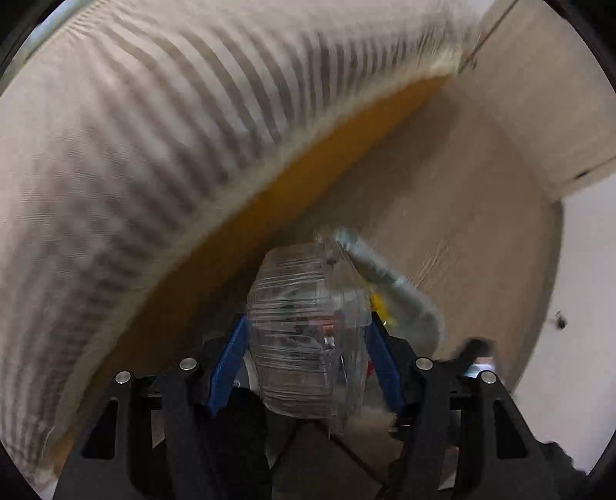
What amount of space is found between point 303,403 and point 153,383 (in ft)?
0.280

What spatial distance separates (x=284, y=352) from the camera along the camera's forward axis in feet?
0.373

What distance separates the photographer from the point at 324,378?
0.116m

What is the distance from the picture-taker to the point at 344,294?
0.110 metres

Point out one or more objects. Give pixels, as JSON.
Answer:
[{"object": "clear plastic container", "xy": [308, 339]}]

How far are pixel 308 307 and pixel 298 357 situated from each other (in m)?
0.028

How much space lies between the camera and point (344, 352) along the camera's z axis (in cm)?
11.3

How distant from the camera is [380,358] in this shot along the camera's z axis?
98mm

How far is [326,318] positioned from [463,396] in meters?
0.071

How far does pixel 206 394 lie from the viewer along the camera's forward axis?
64 mm

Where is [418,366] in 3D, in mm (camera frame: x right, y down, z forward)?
(42, 40, 75)

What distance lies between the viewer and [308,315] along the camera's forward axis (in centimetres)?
11.0

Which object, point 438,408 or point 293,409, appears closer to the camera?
point 438,408

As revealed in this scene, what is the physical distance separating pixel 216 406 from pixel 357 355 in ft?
0.249

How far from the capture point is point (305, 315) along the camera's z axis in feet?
0.361

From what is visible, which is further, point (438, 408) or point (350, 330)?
point (350, 330)

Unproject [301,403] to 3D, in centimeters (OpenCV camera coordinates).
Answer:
(-0.3, 8.4, 11.9)

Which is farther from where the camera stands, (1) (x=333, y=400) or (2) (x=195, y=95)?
(1) (x=333, y=400)
